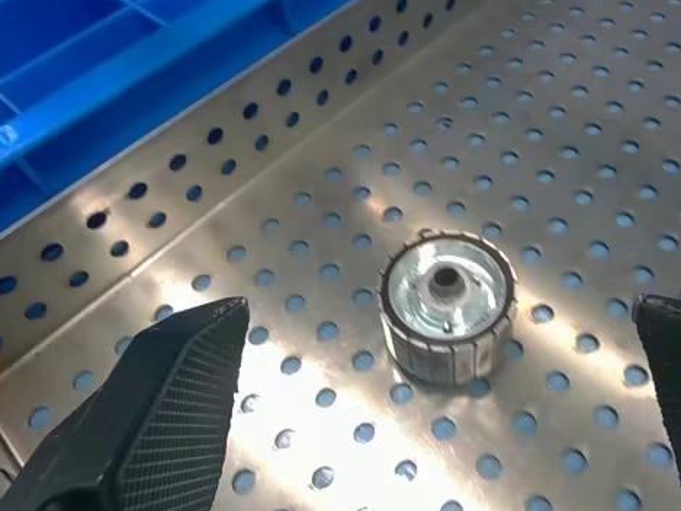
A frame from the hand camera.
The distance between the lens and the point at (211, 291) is 210 mm.
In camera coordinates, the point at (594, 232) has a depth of 199 mm.
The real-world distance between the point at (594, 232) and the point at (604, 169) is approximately 33 mm.
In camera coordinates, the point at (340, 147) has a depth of 243 mm.
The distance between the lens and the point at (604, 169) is 216 mm.
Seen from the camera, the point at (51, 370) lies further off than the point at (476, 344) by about 45 mm.
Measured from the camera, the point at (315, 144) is 246 mm away.
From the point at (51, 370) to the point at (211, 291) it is 58 mm.
